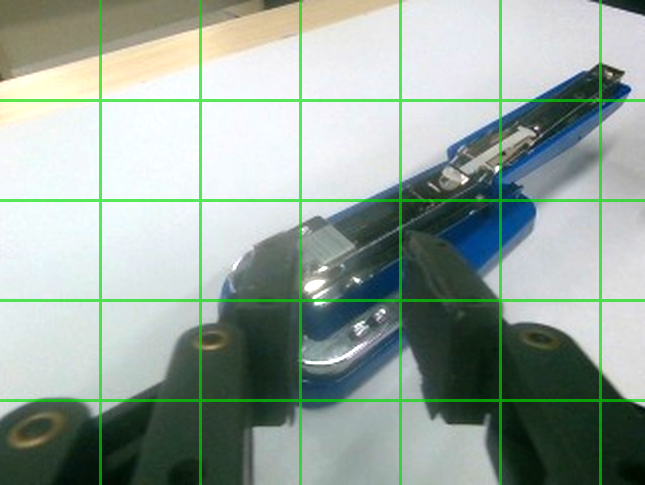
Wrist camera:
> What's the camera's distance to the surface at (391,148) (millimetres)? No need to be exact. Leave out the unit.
229
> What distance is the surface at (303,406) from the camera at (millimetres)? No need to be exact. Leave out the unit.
131
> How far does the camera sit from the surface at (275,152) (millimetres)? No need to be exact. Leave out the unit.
220
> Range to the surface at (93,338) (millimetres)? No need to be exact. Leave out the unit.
142
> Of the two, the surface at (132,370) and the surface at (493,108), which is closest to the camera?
surface at (132,370)
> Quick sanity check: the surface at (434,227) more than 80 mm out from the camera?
Yes
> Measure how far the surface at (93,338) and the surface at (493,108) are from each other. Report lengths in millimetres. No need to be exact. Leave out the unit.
244
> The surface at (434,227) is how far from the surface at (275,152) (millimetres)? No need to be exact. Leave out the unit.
99
